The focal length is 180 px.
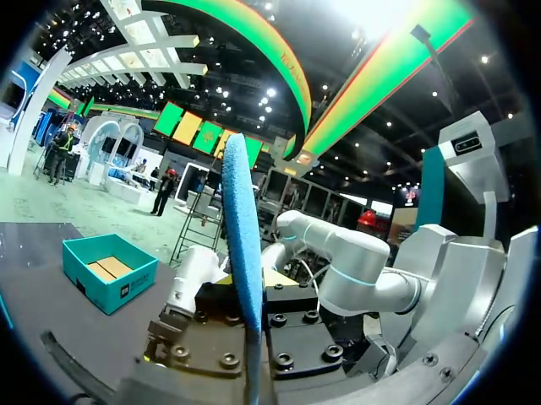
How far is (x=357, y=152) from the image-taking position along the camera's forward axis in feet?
20.401

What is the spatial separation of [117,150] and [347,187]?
8.917 m

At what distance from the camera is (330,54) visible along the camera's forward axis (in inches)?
124.34

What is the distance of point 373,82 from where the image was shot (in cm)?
287.1

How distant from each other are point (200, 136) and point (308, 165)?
4.519m

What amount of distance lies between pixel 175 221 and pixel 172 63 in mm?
5144

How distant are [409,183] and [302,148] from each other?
5316mm

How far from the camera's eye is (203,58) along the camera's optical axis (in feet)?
13.485

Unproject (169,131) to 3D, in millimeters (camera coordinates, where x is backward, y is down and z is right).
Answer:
(-5967, -2795, -3739)

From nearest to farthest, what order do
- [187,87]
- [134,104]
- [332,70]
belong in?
[332,70]
[187,87]
[134,104]

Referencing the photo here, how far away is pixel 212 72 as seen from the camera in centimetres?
469.5

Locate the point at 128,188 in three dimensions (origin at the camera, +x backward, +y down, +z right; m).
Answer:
(-4.307, -0.406, -4.120)

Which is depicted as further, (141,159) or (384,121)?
(141,159)

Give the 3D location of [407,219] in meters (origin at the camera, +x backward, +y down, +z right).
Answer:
(-5.153, 0.681, 5.443)

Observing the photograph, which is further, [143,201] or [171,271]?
[143,201]

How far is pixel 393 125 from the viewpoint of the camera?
168.92 inches

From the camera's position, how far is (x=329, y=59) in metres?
3.325

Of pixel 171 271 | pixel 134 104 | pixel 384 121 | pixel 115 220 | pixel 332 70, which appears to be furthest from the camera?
pixel 134 104

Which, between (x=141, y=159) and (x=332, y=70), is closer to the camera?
(x=332, y=70)

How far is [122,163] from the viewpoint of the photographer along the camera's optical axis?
172.68 inches

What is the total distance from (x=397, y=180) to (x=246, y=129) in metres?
6.981

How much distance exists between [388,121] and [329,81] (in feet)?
7.597

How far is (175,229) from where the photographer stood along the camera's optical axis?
4.403 meters
